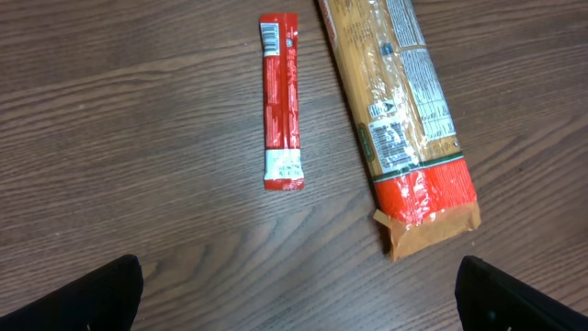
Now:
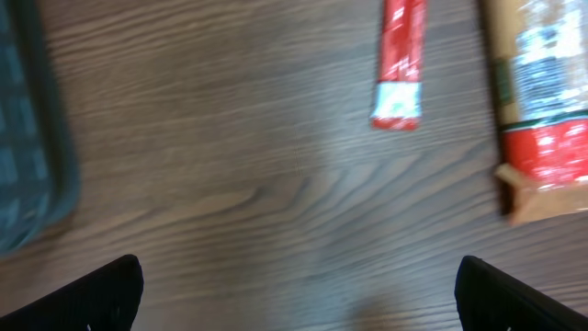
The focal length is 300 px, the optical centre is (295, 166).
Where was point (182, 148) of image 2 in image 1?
[71, 231]
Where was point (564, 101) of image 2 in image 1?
[408, 156]
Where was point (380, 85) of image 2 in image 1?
[268, 152]
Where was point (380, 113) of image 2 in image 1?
[271, 176]
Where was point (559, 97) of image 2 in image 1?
[404, 152]
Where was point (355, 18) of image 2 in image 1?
[240, 96]
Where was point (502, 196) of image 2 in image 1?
[381, 237]
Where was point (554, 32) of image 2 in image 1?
[391, 105]
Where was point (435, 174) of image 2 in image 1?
[326, 225]
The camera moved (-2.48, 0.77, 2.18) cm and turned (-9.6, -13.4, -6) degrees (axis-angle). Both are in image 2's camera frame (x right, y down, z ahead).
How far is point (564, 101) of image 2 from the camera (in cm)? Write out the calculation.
Same point in image 1: (408, 156)
Lens distortion: small
Corrected for the turn = (408, 156) rotated by (9.6, 13.4, 6) degrees = (504, 118)
Disparity in x = 504 - 564 = -60 px
Pixels from centre = 504 - 295 = 209 px
Depth = (focal length × move right - pixels from centre × move ahead) / disparity = (300 × (-2.48) - 209 × 2.18) / (-60) = (-744 - 455.62) / (-60) = -1199.62 / (-60) = 20.0 cm
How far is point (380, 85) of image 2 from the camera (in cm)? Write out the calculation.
Same point in image 1: (268, 152)
Lens distortion: small
Corrected for the turn = (268, 152) rotated by (9.6, 13.4, 6) degrees = (343, 101)
Disparity in x = 343 - 380 = -37 px
Pixels from centre = 343 - 295 = 48 px
Depth = (focal length × move right - pixels from centre × move ahead) / disparity = (300 × (-2.48) - 48 × 2.18) / (-37) = (-744 - 104.64) / (-37) = -848.64 / (-37) = 22.9 cm
